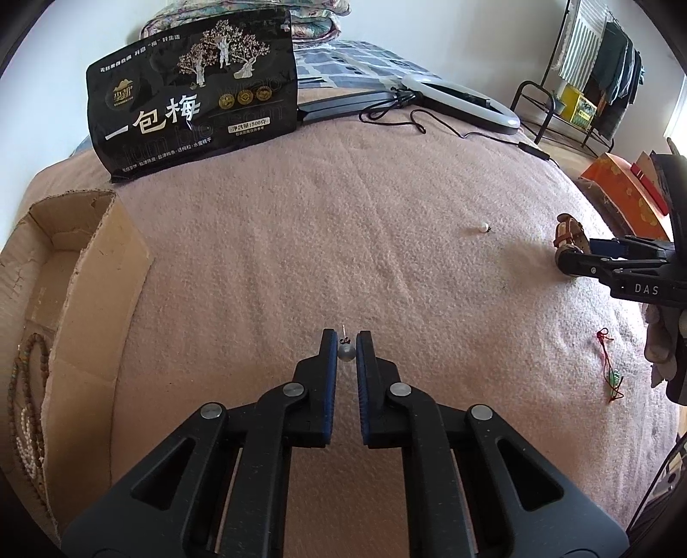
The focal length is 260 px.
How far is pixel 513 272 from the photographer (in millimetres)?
182

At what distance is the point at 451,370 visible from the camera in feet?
0.448

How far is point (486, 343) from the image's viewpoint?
0.482 ft

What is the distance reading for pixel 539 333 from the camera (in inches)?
6.00

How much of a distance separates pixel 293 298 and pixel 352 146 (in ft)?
0.609

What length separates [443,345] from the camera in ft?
0.474

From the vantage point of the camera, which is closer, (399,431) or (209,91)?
(399,431)

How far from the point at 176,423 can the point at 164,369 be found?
1.28 inches

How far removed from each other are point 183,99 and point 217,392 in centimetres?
26.8

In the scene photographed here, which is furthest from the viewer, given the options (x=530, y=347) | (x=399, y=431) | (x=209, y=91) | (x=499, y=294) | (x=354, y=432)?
(x=209, y=91)

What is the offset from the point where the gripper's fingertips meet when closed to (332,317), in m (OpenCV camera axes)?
(-0.007, -0.008, 0.020)

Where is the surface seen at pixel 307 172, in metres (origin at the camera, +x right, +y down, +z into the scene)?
(-0.033, -0.088, 0.225)

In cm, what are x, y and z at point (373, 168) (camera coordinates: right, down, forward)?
(2.8, -9.7, 23.9)

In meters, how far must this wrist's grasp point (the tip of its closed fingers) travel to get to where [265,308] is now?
0.051

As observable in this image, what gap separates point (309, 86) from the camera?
1.382ft

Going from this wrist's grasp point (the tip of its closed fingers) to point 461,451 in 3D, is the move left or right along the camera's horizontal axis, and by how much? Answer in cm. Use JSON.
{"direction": "right", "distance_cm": 3.7}

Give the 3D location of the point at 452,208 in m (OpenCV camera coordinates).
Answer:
(0.096, -0.055, 0.217)

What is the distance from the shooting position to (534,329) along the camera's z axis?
154 mm

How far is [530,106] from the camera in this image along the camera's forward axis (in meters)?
1.443

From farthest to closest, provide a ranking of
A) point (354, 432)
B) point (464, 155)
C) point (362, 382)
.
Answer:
point (464, 155)
point (354, 432)
point (362, 382)

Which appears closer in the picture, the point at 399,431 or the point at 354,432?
the point at 399,431

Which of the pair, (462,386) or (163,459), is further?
(462,386)

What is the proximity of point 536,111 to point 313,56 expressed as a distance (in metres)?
2.032

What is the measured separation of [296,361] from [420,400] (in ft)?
0.253

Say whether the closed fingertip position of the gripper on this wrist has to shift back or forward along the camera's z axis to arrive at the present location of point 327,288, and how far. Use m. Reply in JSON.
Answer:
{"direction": "forward", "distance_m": 0.030}

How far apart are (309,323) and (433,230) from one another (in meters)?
0.119

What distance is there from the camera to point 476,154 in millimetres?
291
